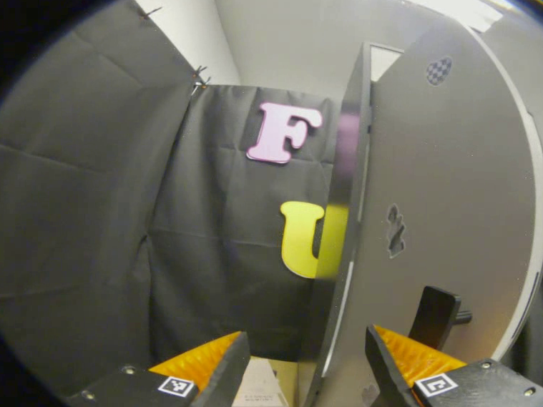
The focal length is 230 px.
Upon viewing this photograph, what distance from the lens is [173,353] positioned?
82.6cm

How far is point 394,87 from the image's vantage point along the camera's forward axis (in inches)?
11.29

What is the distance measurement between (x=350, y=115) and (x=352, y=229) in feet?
0.96

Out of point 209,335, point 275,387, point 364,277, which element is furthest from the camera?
point 209,335

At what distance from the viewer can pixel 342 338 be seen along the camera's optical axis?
30.0 centimetres

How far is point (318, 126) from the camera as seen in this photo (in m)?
1.02

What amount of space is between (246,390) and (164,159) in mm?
1073

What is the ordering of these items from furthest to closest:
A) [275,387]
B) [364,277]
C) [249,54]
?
[249,54]
[275,387]
[364,277]

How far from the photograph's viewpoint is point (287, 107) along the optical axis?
1.04 metres

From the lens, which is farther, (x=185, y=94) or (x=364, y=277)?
(x=185, y=94)

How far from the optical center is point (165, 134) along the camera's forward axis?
36.96 inches

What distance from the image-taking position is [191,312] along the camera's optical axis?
87.4cm

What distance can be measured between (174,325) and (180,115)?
1.13 m

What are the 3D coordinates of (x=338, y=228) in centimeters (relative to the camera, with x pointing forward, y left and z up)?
(40.2, -12.1, -5.1)

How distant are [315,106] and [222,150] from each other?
1.723ft

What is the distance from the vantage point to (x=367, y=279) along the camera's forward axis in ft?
0.92

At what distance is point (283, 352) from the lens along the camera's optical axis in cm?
83.9

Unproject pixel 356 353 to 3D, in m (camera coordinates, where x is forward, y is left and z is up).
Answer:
(0.238, -0.112, -0.239)

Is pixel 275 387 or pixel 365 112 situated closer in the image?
pixel 365 112

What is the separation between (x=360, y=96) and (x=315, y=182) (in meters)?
0.63

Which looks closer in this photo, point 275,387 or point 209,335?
point 275,387

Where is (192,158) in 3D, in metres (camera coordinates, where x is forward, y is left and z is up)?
(0.992, 0.365, 0.237)

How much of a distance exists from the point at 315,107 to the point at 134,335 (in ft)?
4.90
